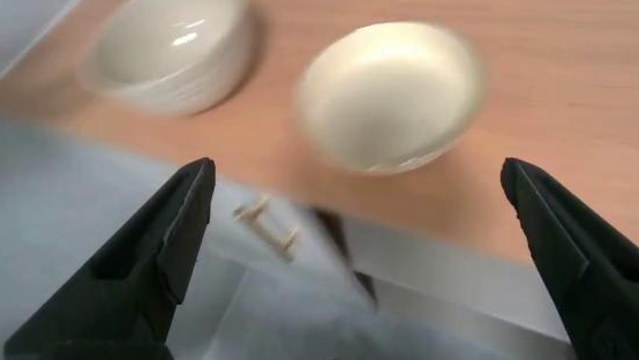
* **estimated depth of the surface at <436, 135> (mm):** 275
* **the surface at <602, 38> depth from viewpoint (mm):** 279
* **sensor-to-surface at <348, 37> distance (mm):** 324
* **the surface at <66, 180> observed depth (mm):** 613
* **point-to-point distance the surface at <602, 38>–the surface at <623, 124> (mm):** 84
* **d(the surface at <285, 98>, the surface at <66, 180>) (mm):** 464
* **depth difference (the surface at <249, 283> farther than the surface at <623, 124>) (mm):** 862
